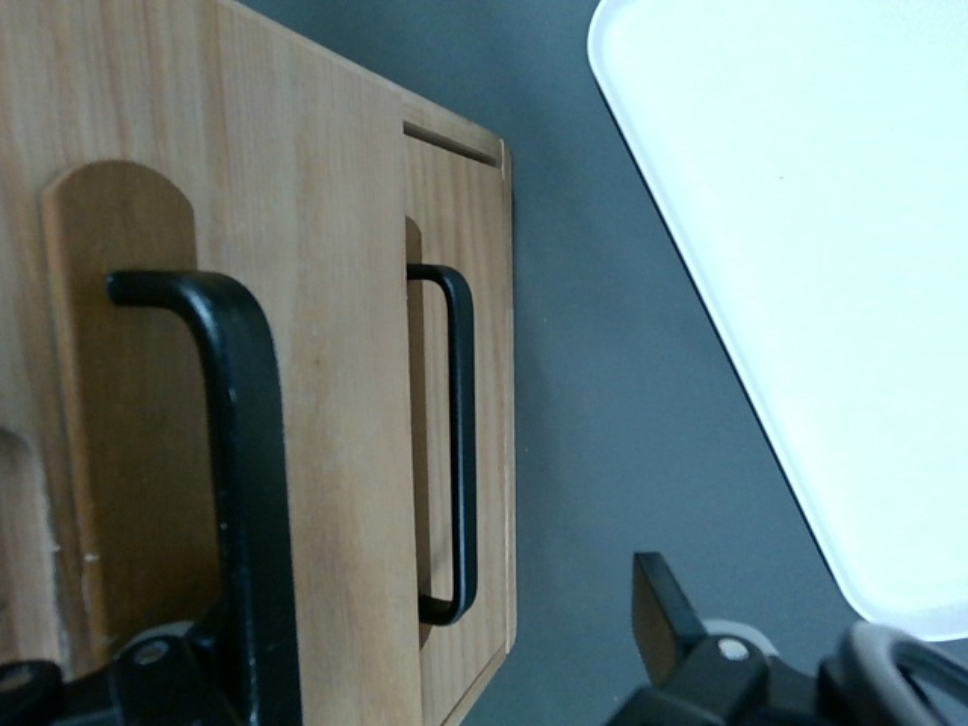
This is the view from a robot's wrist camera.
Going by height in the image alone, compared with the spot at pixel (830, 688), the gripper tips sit higher.
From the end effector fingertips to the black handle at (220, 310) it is 0.09 m.
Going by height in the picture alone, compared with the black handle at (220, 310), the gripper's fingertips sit lower.
